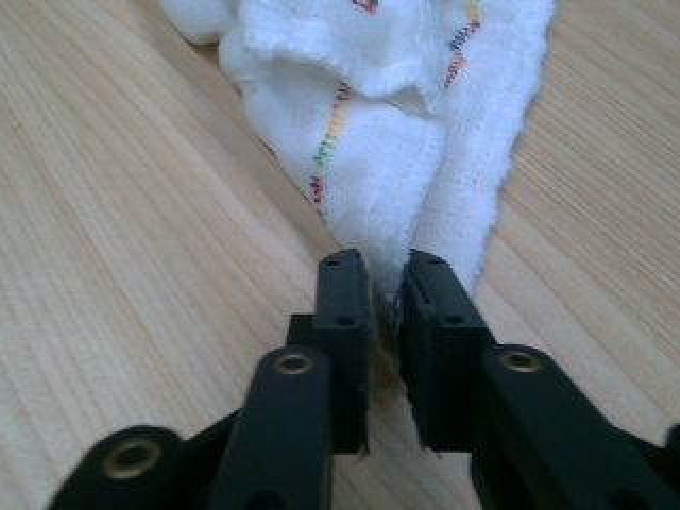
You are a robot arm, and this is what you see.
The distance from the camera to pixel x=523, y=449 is 2 inches.
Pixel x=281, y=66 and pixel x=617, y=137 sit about 5 inches from each other.
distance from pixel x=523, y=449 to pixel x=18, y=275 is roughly 5 inches
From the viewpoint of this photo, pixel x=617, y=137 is 6 inches away.
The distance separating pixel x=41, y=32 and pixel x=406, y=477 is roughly 7 inches.
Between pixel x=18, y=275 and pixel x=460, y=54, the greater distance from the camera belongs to pixel x=460, y=54.
